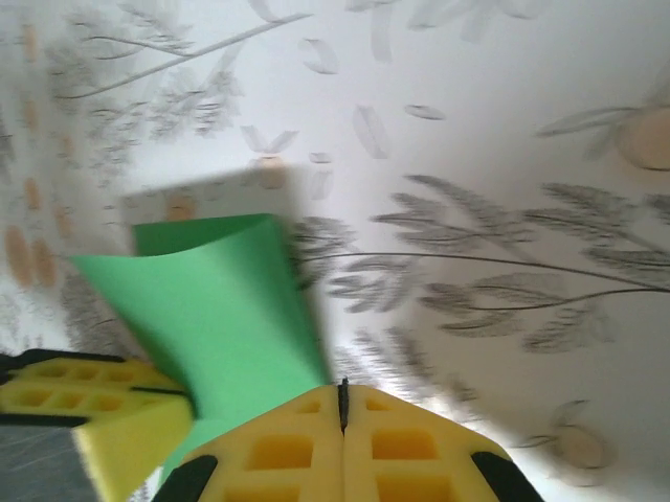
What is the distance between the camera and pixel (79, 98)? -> around 176 millimeters
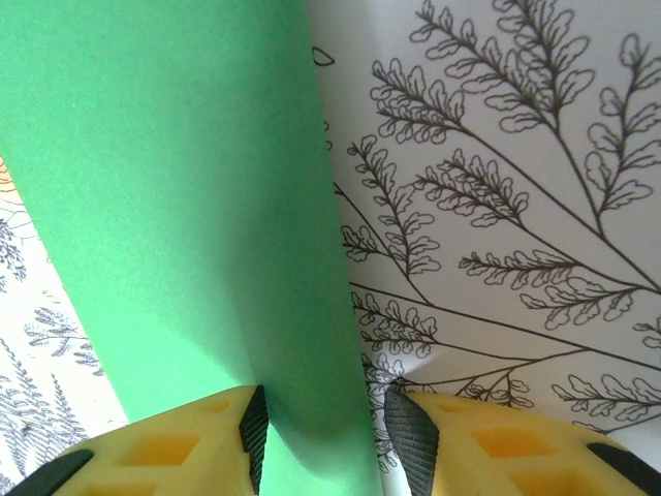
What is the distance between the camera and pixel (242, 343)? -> around 92 millimeters
